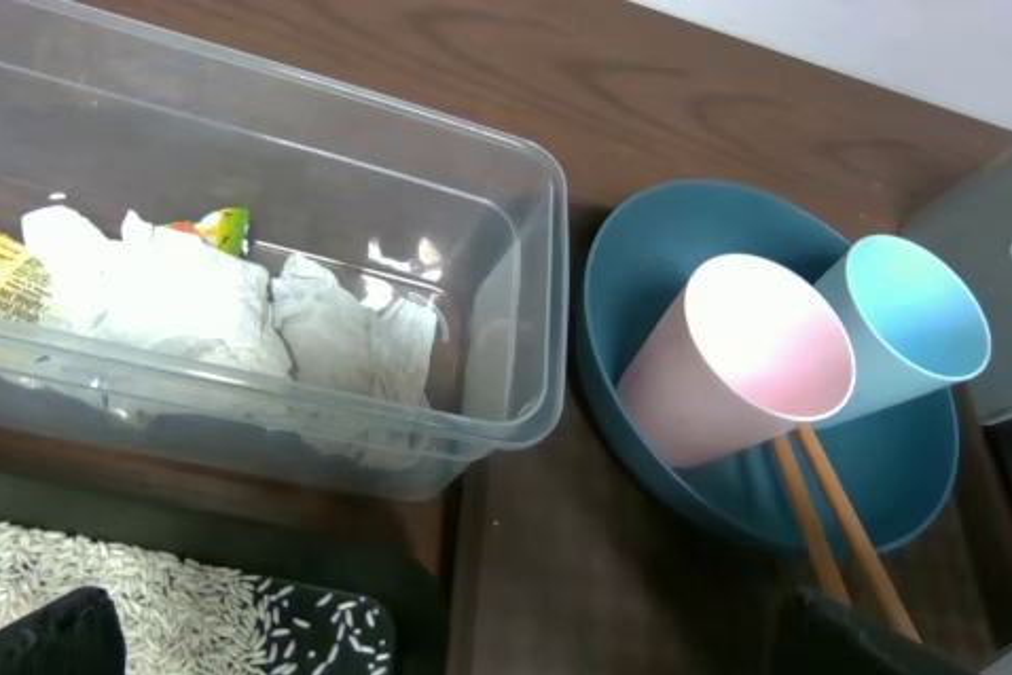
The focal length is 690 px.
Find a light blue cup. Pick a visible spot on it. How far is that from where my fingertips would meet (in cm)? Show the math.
Where the fingertips would meet: pixel (434, 625), depth ≈ 9.5 cm
Light blue cup: pixel (905, 303), depth ≈ 33.3 cm
Forward = object depth − fingertip depth = 33.3 − 9.5 = 23.8 cm
Right of the fingertips ≈ 22.7 cm
Down from the fingertips ≈ -7.2 cm
Distance = √(forward² + right² + down²) = √(23.8² + 22.7² + (-7.2)²) = 33.7 cm
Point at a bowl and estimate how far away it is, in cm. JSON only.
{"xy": [693, 221], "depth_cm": 37.7}
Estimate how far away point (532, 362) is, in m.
0.238
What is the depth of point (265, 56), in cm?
39.3
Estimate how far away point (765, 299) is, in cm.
29.5
